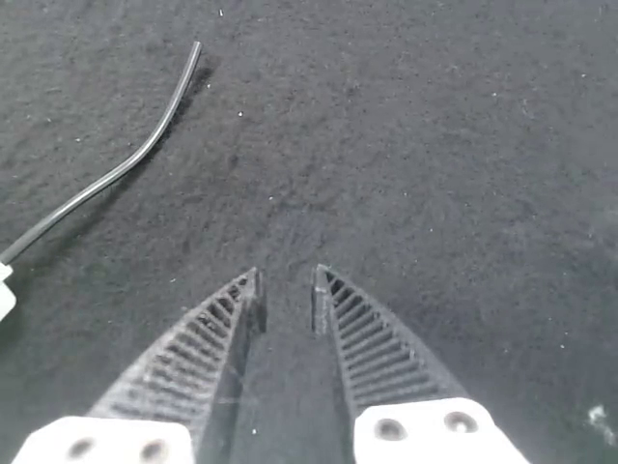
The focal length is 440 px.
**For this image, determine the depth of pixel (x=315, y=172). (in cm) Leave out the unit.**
19.4

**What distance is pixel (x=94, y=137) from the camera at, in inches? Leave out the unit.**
7.9

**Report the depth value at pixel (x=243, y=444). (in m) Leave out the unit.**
0.159

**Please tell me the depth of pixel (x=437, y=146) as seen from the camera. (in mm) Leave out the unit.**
197

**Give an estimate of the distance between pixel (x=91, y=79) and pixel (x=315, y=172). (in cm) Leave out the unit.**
11.8

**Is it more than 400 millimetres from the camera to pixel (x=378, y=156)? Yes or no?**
no

